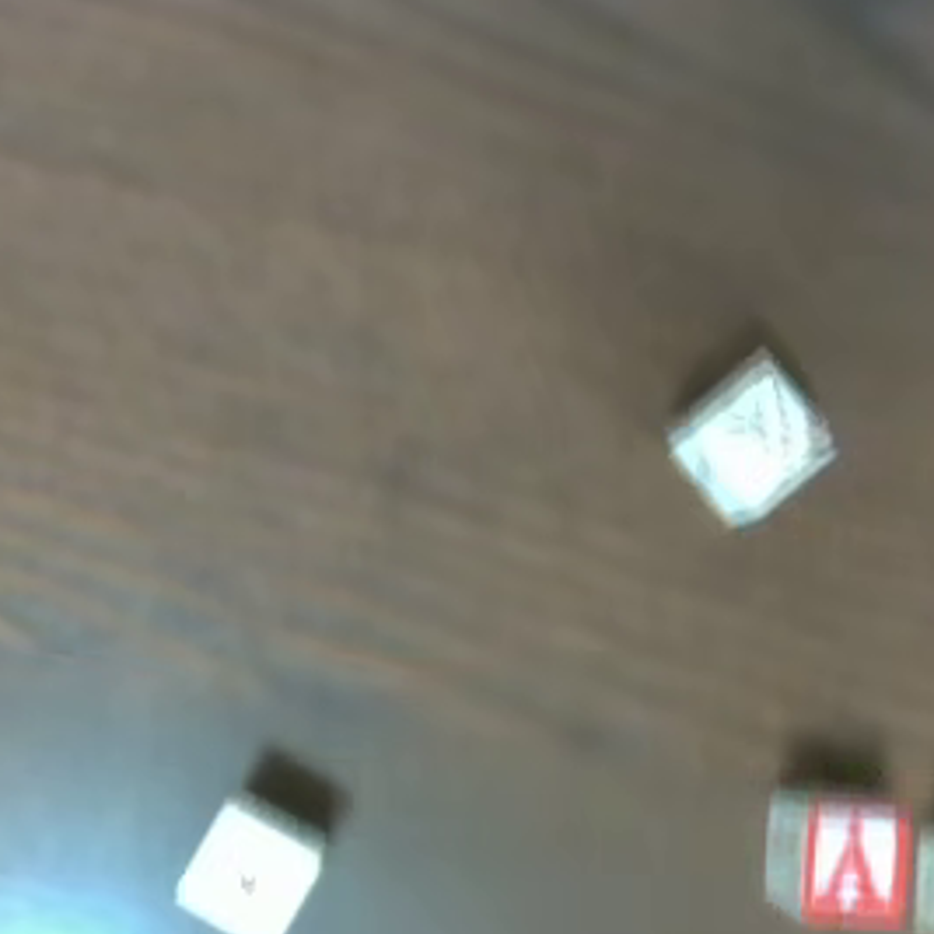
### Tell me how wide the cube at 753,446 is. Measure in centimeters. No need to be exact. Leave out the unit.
4

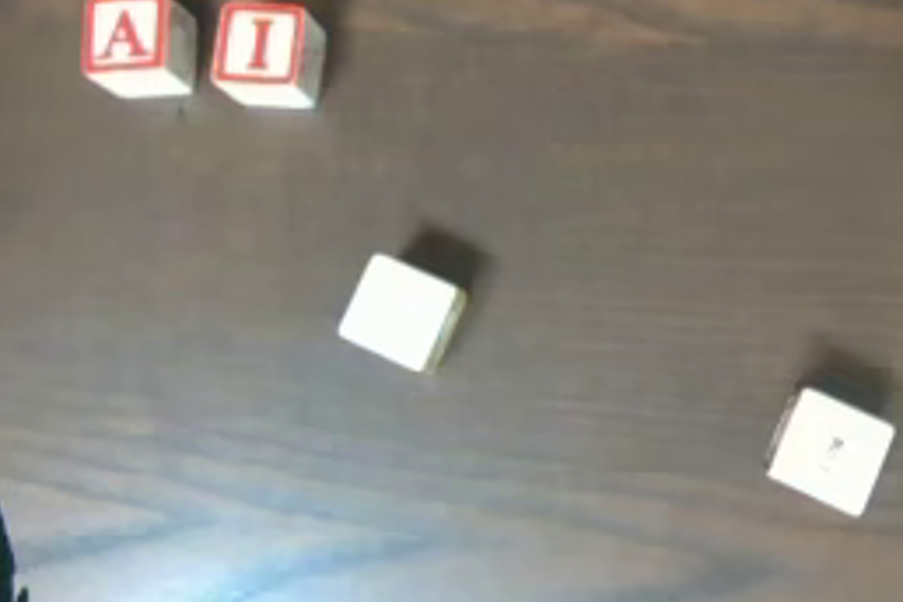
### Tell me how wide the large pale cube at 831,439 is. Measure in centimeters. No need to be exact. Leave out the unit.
3

